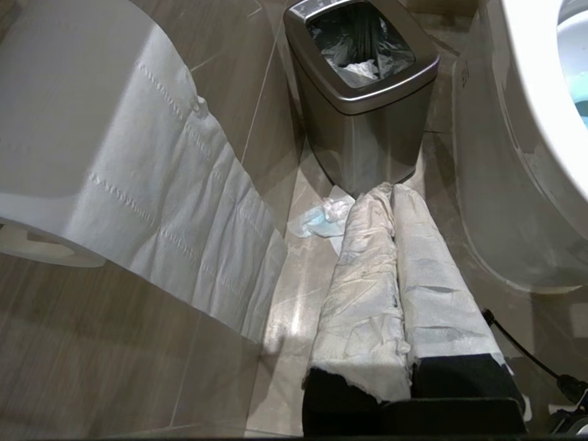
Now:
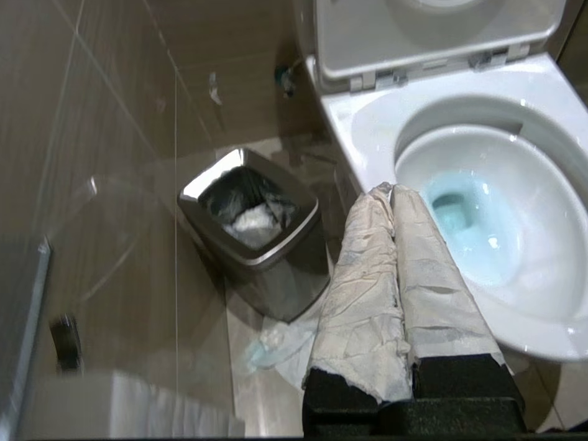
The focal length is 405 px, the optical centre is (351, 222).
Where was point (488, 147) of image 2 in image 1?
out of view
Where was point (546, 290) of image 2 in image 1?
out of view
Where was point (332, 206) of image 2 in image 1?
[440, 99]
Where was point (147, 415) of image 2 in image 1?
[183, 116]
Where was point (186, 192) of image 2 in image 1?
[295, 9]
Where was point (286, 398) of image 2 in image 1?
[332, 271]
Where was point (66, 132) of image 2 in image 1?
out of view
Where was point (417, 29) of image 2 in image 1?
out of view
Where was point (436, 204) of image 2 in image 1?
[574, 110]
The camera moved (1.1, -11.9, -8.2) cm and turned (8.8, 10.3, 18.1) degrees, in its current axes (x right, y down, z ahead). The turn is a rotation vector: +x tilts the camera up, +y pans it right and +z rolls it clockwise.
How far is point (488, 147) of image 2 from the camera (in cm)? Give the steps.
Same point in image 1: out of view, so can't triangulate
Depth by eye ≈ 72.1 cm
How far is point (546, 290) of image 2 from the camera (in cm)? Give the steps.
Same point in image 1: out of view, so can't triangulate
Depth by eye ≈ 57.8 cm
